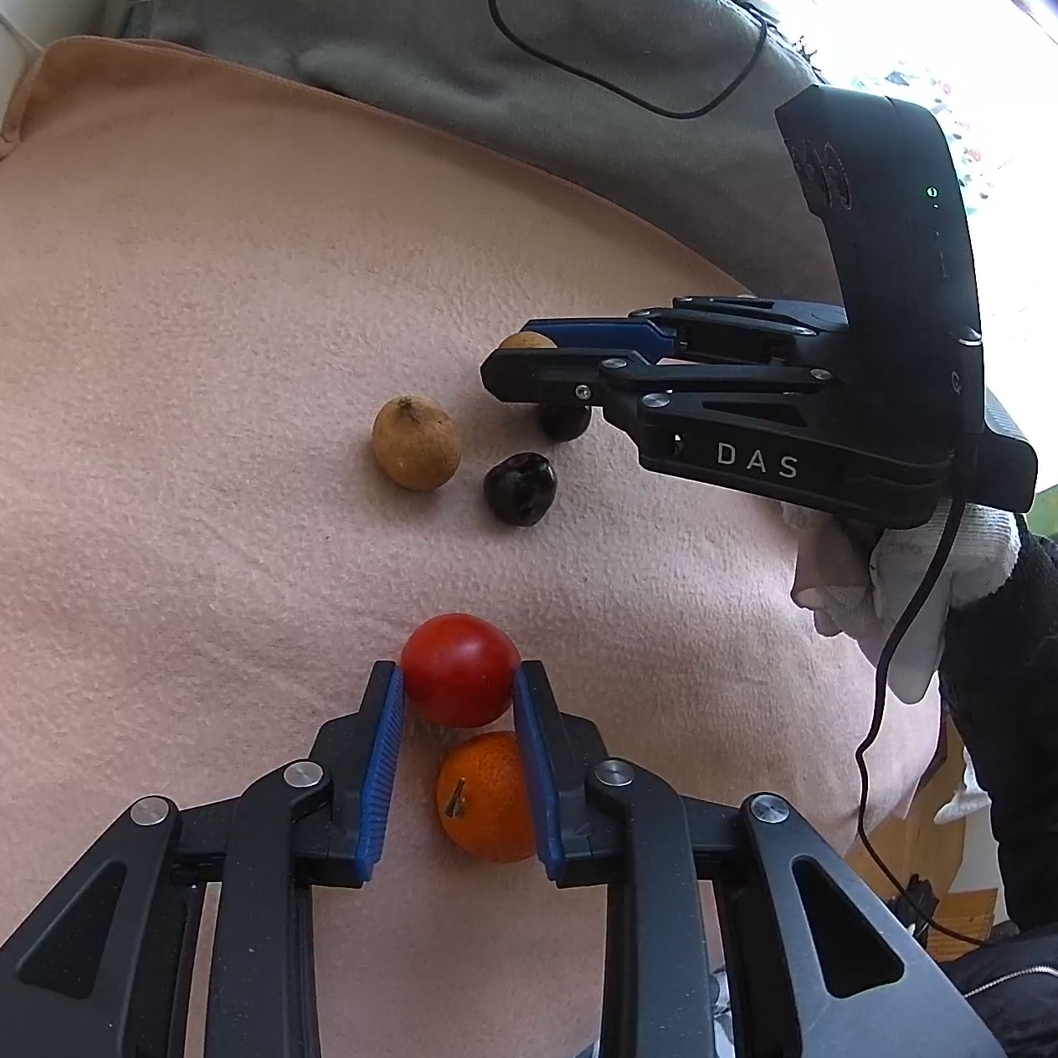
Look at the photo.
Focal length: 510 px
[request] If a portrait-mode effect kept the foreground crisp and blurred the background, which of the dark plum or the orange at (x=486, y=798) would end up blurrier?
[reply] the dark plum
[request] If the lens is focused on the dark plum, should I tell the photographer to turn the focus farther or nearer to sharpen the orange at (x=486, y=798)?
[reply] nearer
